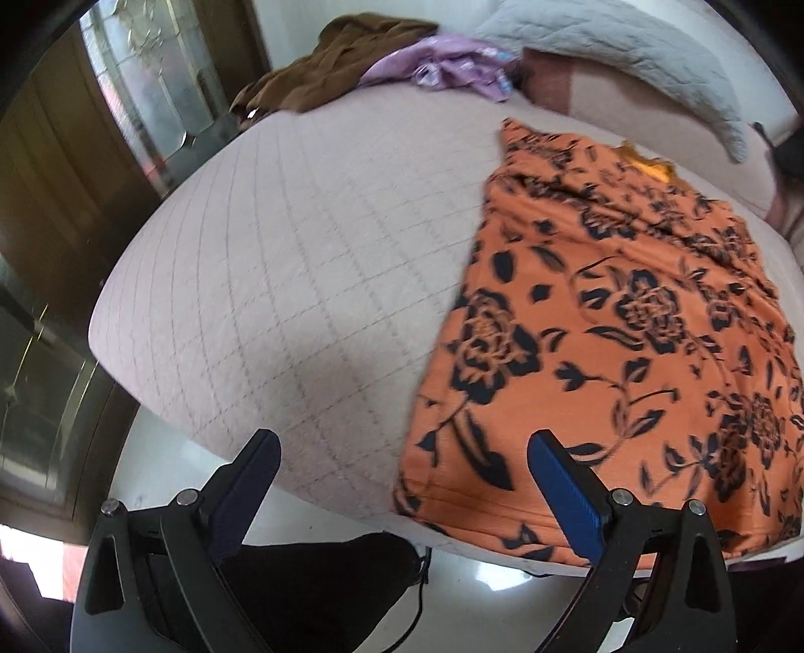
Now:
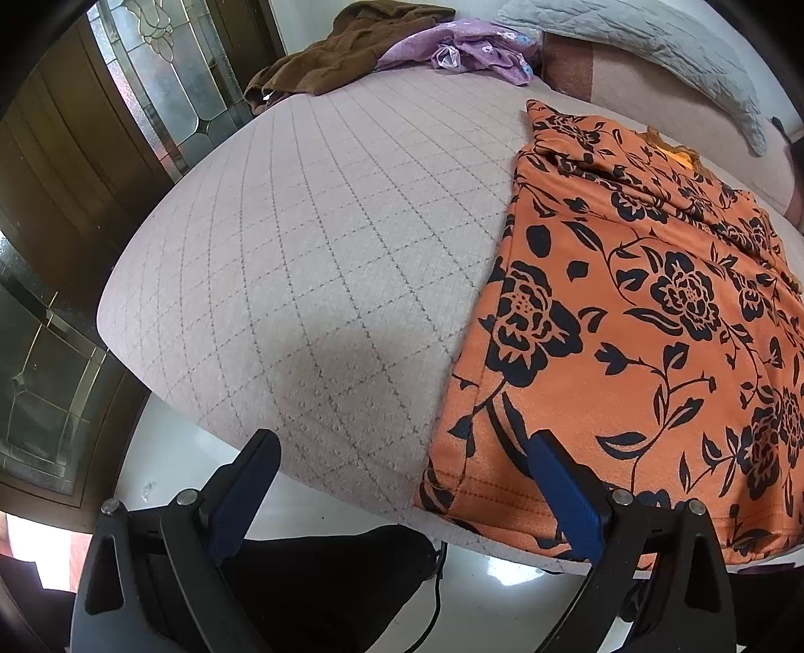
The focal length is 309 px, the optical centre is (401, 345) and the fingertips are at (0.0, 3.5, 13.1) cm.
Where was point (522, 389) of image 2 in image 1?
[483, 406]
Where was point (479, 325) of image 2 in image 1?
[443, 349]
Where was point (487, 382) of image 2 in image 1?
[451, 401]
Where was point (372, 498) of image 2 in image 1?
[352, 504]
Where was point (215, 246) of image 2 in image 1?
[204, 269]
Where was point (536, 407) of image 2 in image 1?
[496, 422]
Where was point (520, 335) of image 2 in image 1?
[481, 357]
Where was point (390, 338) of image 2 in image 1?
[365, 361]
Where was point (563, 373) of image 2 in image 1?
[522, 391]
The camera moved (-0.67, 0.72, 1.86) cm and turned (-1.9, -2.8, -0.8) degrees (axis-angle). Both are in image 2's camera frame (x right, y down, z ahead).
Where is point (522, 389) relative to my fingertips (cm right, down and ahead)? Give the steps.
Match in image 1: (483, 406)
Lens distortion: too large to triangulate
Estimated depth ≈ 13.9 cm
Right of the camera ≈ 5.8 cm
Down from the camera ≈ 2.1 cm
From the fingertips = (right, down, depth) − fingertips = (5.8, 2.1, 13.9) − (0.0, 3.5, 13.1) = (5.8, -1.4, 0.8) cm
If I closed now, would that point be between the fingertips? no
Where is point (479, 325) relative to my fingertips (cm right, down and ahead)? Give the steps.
Match in image 1: (443, 349)
Lens distortion: too large to triangulate
Estimated depth ≈ 15.1 cm
Right of the camera = (x − centre x) × depth ÷ focal length = (479 − 401) × 15.1 ÷ 309 = 3.8 cm
Down from the camera = (y − centre y) × depth ÷ focal length = (325 − 345) × 15.1 ÷ 309 = -1.0 cm
From the fingertips = (right, down, depth) − fingertips = (3.8, -1.0, 15.1) − (0.0, 3.5, 13.1) = (3.8, -4.5, 2.0) cm
If I closed now, would that point be between the fingertips? no
